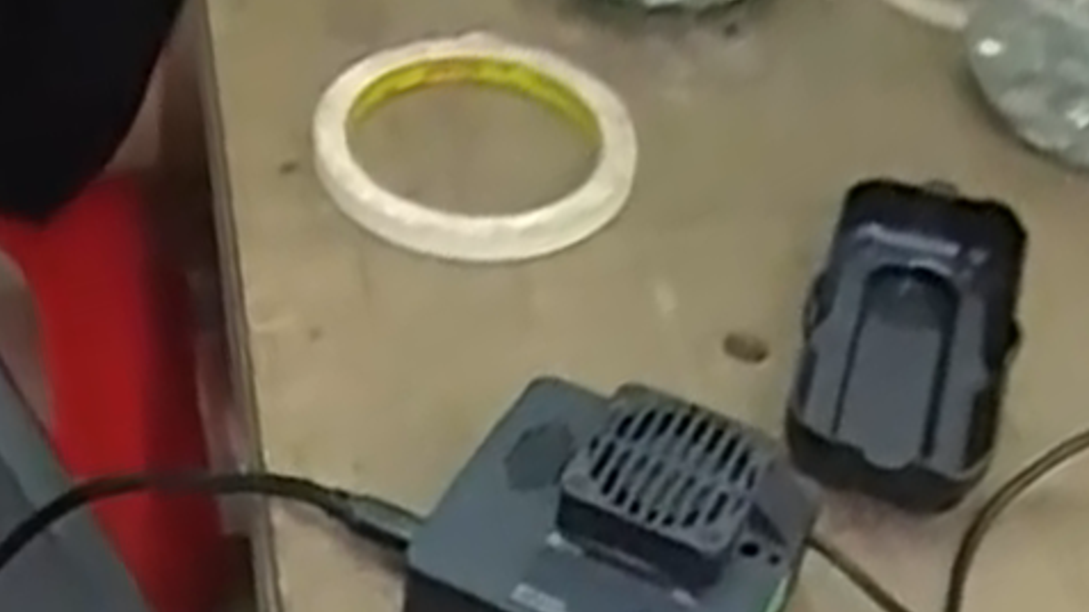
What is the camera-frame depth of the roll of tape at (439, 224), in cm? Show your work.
Opposite edges: (312, 147), (637, 147)
Actual size parallel to the image plane ≈ 10.0 cm
Size in the image = 637 - 312 = 325 px
Focal length ≈ 1770 px
Depth = focal length · actual size / size in the image = 1770 · 10.0 / 325 = 54.5 cm
